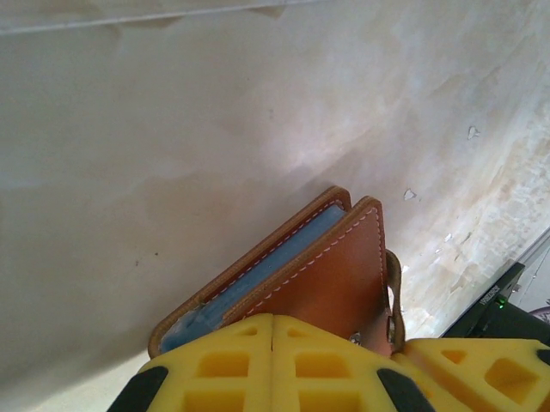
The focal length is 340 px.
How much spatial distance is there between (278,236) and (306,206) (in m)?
0.014

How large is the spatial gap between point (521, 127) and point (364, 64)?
0.575ft

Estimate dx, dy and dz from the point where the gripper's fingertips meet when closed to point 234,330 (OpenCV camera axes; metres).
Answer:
(-0.009, -0.006, -0.014)

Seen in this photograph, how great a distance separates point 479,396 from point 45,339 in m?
0.106

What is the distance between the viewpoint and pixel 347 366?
0.217ft

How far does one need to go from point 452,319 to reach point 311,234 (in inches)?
11.85

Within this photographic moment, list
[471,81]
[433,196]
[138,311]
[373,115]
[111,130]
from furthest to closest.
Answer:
[433,196]
[471,81]
[373,115]
[138,311]
[111,130]

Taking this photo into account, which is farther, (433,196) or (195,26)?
(433,196)

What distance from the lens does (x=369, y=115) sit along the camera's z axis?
108 millimetres

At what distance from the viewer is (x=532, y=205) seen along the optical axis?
1.112 ft

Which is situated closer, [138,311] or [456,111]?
[138,311]

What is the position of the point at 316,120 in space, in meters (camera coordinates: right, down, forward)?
(0.013, -0.025, 0.094)

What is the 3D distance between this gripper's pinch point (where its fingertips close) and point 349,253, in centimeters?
3.2

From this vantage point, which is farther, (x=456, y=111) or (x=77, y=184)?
(x=456, y=111)

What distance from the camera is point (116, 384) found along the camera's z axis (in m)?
0.088

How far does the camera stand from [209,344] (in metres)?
0.073

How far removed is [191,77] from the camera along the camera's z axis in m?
0.067

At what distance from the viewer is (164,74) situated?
0.063 meters

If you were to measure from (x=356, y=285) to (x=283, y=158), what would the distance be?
49mm

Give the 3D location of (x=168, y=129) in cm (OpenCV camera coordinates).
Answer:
(-2.0, -1.6, 6.8)

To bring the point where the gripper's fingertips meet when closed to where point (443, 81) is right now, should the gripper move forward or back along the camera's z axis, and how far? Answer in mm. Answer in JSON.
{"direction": "forward", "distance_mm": 35}

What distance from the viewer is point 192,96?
69 mm

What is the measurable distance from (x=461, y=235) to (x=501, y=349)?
0.143m

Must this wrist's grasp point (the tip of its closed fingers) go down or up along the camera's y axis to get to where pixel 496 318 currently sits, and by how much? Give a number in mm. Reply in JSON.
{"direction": "down", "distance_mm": 86}

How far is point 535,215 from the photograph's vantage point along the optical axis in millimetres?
378

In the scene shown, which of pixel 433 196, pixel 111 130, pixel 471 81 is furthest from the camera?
pixel 433 196

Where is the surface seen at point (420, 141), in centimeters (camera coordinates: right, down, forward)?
(6.2, -2.8, 13.7)
